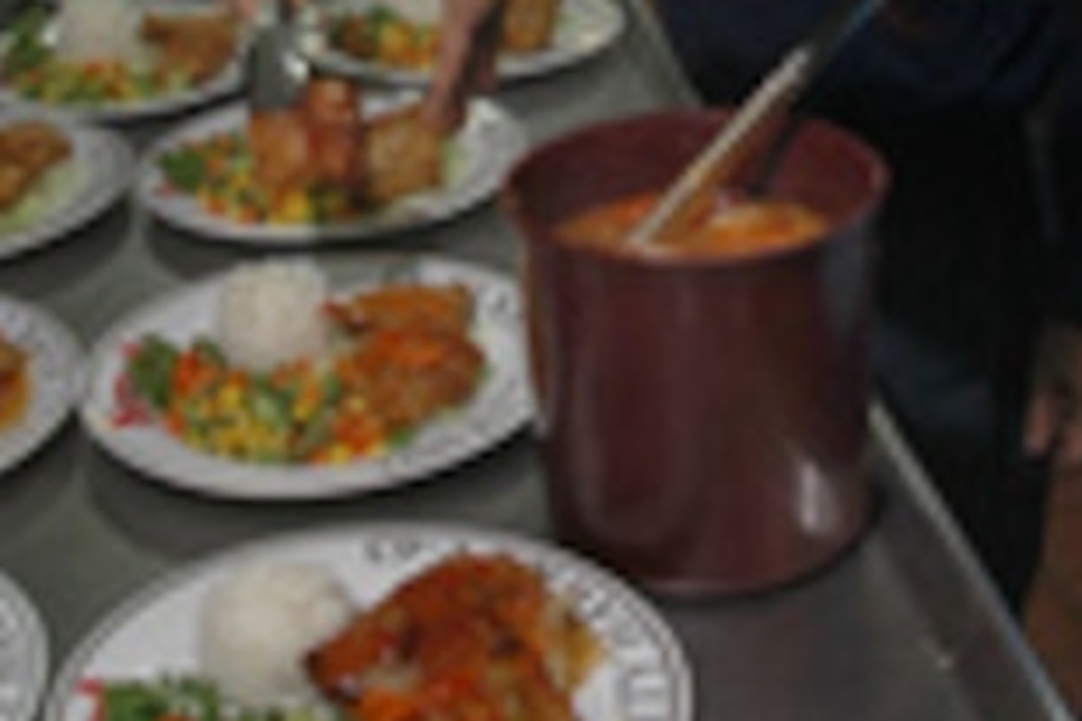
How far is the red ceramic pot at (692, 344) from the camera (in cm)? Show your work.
Edge pixels: (695, 110), (695, 603)
True size ≈ 36.6 cm
Size in pixels = 603 - 110 = 493 px
Focal length ≈ 1980 px
Distance = focal length · true size / size in pixels = 1980 · 36.6 / 493 = 147.0 cm
